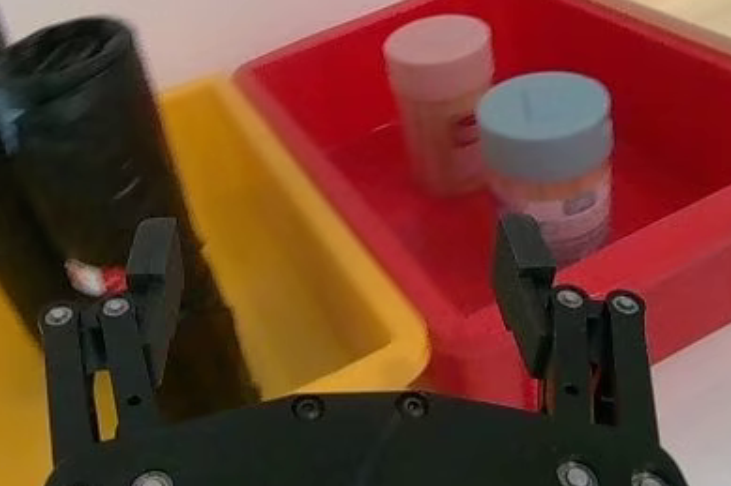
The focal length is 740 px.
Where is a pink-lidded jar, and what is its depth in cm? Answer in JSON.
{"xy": [442, 94], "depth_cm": 37.9}
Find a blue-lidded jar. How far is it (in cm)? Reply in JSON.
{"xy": [547, 160], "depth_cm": 30.6}
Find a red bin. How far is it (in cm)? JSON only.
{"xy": [726, 121], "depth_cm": 35.1}
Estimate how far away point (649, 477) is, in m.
0.11
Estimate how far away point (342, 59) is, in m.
0.46
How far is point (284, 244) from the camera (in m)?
0.38
